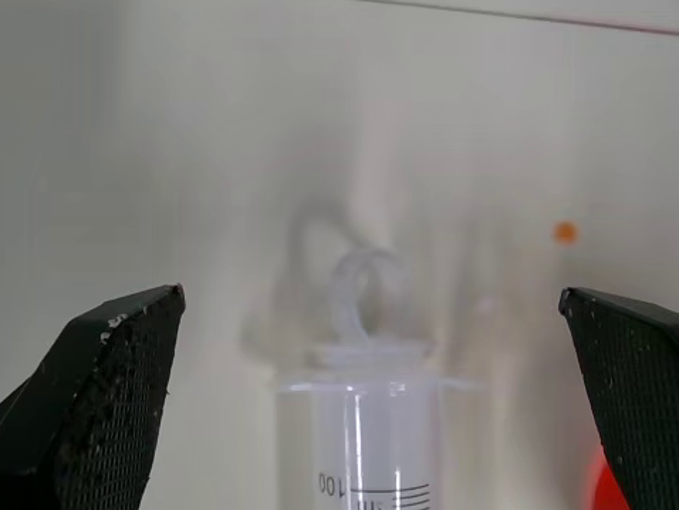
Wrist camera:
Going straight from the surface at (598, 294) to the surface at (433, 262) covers 10.4 cm.
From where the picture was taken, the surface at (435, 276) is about 19.8 cm away.
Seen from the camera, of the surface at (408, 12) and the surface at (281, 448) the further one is the surface at (408, 12).
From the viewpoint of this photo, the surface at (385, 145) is 20.7 cm away.
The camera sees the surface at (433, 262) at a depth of 19.9 cm.
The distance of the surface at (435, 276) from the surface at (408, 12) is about 10.5 cm.
